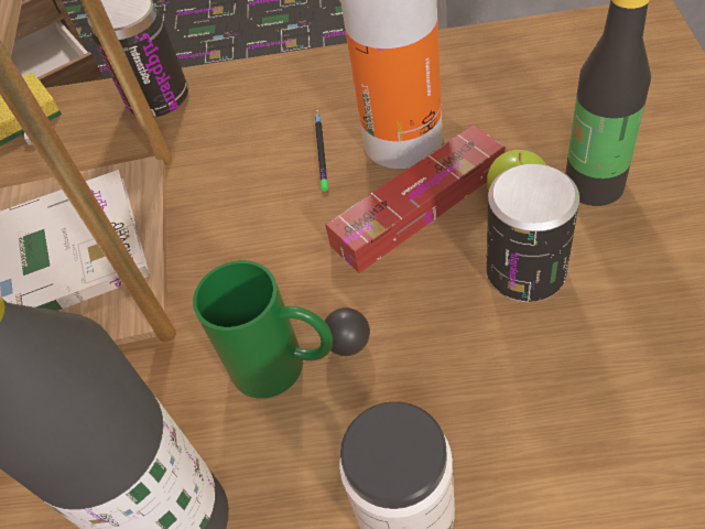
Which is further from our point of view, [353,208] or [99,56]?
[99,56]

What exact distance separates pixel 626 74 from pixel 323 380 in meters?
0.365

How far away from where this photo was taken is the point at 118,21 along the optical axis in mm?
798

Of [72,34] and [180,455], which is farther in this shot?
[72,34]

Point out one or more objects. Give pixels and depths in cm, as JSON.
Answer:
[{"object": "mug", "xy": [261, 342], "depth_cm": 57.4}, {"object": "jar", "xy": [145, 54], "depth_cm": 82.0}, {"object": "box", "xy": [413, 198], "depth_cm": 71.0}]

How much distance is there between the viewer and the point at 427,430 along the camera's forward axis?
1.542 feet

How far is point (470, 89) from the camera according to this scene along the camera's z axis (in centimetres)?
84.9

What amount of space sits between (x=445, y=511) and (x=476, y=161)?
36.3 cm

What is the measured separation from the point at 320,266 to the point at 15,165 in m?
0.409

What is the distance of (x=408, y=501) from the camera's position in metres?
0.448

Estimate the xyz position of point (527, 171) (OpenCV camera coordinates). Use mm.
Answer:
(147, -79, 612)

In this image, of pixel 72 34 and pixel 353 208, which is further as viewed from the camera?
pixel 72 34

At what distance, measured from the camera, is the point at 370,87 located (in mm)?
709

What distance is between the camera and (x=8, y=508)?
23.98 inches

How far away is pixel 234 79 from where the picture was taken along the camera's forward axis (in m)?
0.916

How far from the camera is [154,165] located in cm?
82.4

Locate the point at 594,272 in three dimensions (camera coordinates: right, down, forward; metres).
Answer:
(0.225, 0.008, 0.673)

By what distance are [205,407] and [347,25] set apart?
0.368m
